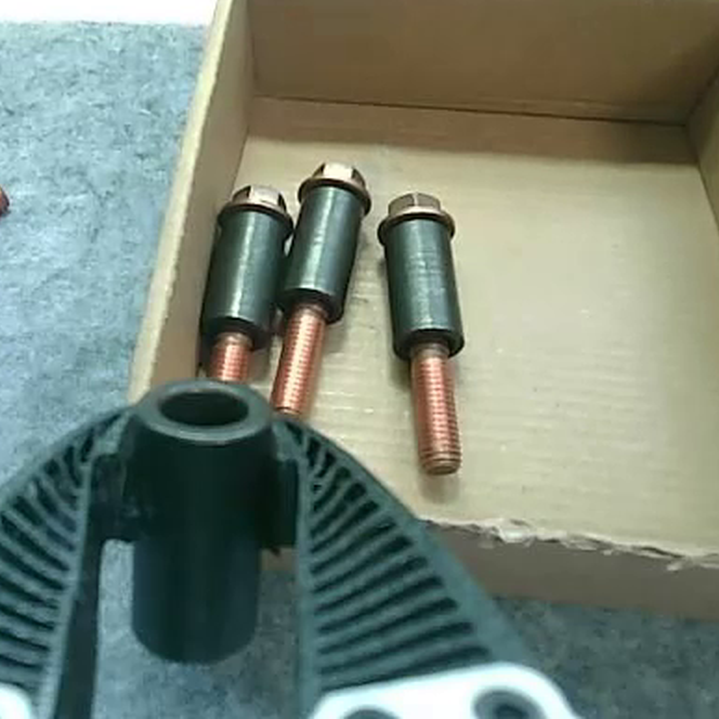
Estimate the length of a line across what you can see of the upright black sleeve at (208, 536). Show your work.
Actual size: about 4.0 cm
Endpoints: (208, 381), (208, 662)
Apparent size = 662 - 381 = 281 px
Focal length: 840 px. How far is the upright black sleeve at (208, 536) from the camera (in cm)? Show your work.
Distance = focal length * actual size / apparent size = 840 * 4.0 / 281 = 12.0 cm
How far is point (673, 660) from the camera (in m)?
0.176
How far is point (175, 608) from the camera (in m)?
0.118
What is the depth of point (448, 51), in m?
0.251
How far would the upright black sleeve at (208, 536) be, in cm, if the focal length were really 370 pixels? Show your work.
Distance = focal length * actual size / apparent size = 370 * 4.0 / 281 = 5.3 cm
